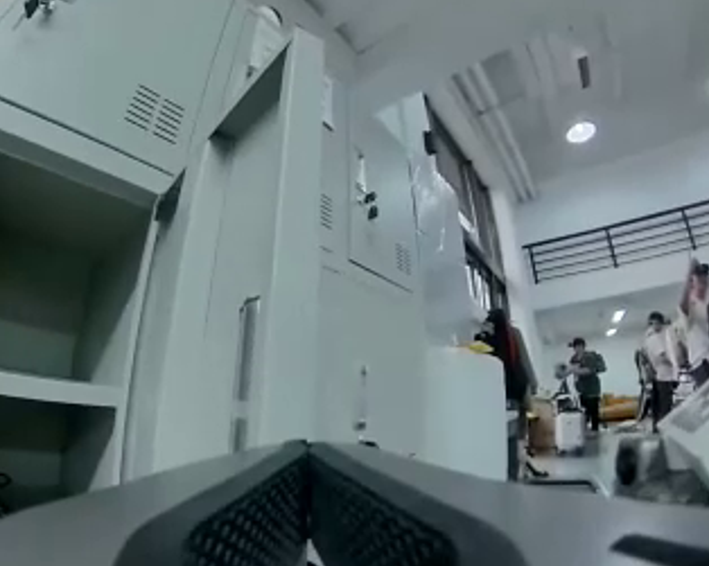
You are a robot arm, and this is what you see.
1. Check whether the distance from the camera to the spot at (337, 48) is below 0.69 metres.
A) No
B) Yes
A) No
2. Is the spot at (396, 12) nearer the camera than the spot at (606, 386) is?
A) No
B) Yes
B) Yes
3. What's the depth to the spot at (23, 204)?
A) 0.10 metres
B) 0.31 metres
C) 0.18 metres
B) 0.31 metres
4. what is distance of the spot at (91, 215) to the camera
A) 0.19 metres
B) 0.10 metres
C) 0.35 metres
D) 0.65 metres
C) 0.35 metres
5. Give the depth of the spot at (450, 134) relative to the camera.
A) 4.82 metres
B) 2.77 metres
A) 4.82 metres
